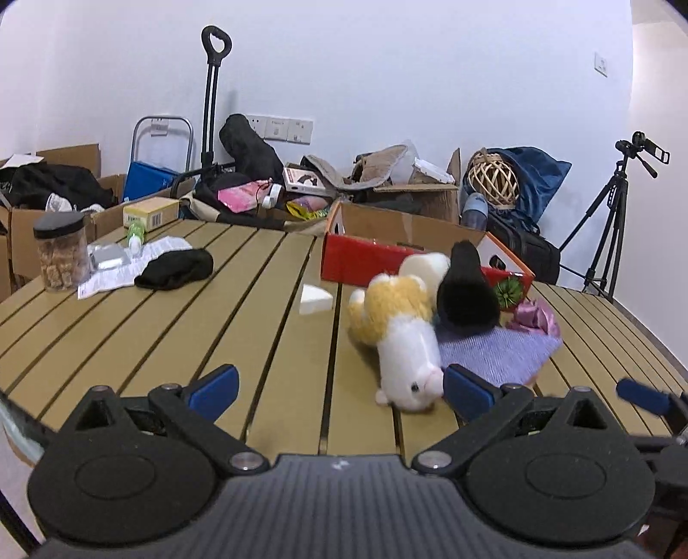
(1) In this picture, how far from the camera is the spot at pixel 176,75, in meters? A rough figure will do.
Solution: about 0.96 meters
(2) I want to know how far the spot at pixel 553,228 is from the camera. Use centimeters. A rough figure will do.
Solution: about 119 centimeters
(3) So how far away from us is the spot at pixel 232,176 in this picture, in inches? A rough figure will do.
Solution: about 34 inches
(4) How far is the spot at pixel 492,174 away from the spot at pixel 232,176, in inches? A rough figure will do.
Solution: about 34 inches
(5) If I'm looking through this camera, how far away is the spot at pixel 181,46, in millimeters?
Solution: about 899 millimeters
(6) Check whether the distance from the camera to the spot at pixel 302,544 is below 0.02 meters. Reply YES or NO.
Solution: NO
